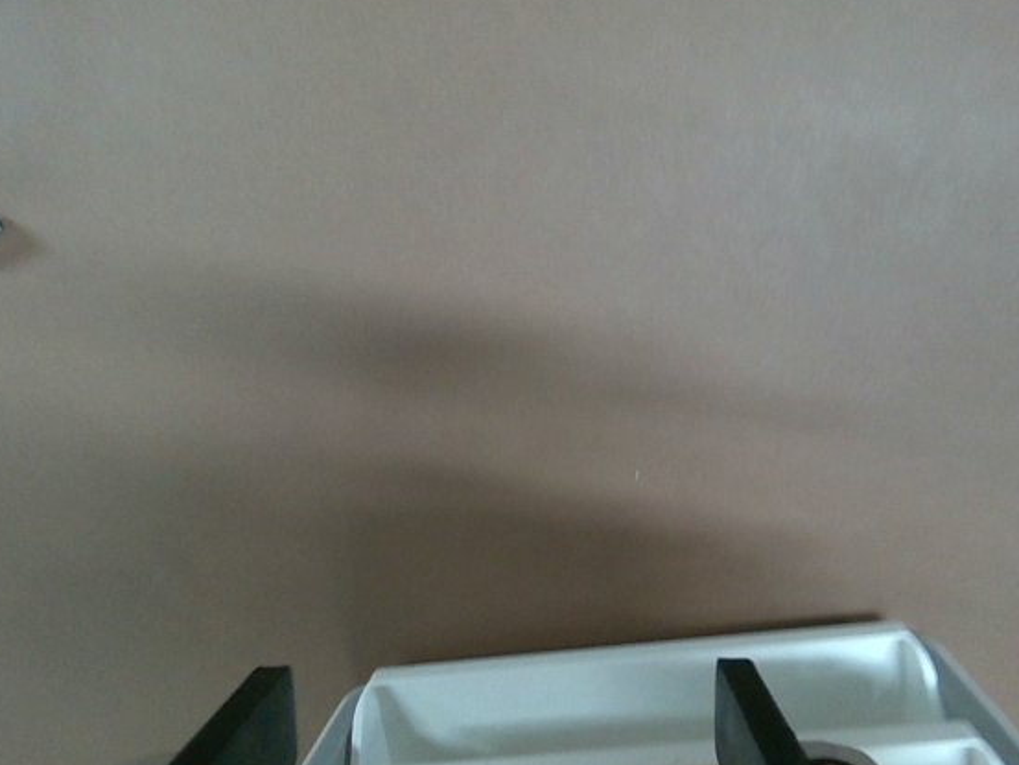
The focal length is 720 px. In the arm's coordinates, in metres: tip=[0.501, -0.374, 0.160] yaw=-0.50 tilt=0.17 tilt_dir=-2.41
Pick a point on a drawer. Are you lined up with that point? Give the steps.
Drawer: pixel (640, 695)
Spot straight below the gripper: (551, 453)
Offset right in the image ≈ 0.041 m
Offset up in the image ≈ -0.110 m
Image right, in the arm's axes = (cos(yaw), sin(yaw)) = (cos(-0.50), sin(-0.50)) = (0.878, -0.479)
Image up, in the arm's axes = (-sin(yaw), cos(yaw)) = (0.479, 0.878)
Move = offset right * image right + offset up * image up = 0.041 * (0.878, -0.479) + (-0.110) * (0.479, 0.878) = (-0.017, -0.116) m
Goal = tip + move = (0.501, -0.374) + (-0.017, -0.116) = (0.484, -0.490) m
Distance to move = sqrt((-0.017)^2 + (-0.116)^2) = 0.117 m
Lined up (within 0.02 m)? 0.117 >= 0.02, so no
